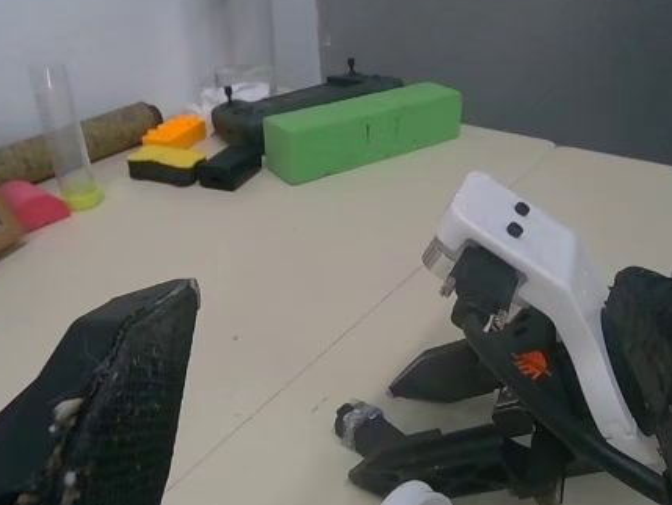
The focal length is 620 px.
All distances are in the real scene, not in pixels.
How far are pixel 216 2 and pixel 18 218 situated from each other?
1.177ft

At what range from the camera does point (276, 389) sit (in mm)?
319

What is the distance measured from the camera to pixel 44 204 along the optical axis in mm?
508

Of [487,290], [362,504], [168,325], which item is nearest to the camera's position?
[168,325]

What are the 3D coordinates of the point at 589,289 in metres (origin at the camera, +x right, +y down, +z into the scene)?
(0.081, 0.012, 0.195)

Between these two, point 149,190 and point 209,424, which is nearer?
point 209,424

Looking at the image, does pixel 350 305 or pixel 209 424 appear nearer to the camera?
pixel 209 424

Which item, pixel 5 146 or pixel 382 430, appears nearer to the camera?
pixel 382 430

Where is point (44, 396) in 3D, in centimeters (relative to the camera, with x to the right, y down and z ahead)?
(-3.1, 1.5, 6.6)

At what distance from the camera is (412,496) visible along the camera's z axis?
14.6 cm

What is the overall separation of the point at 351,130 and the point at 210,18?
0.882 feet

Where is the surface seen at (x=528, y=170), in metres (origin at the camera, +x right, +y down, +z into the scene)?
(0.180, -0.077, 0.569)

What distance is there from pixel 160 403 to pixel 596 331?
14.7 centimetres

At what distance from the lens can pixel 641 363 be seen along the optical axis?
0.301 ft

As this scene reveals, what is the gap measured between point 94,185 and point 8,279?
12.8 cm

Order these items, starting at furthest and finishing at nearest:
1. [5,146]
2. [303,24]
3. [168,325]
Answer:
[303,24]
[5,146]
[168,325]

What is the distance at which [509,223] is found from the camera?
19.5cm

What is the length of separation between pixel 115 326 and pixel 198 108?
0.66 m

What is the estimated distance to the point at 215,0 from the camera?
2.317 ft

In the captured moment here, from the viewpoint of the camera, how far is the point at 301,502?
0.26 metres

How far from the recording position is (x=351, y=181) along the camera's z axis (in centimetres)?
56.3

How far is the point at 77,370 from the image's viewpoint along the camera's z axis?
0.07m

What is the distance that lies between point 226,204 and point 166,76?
253 millimetres
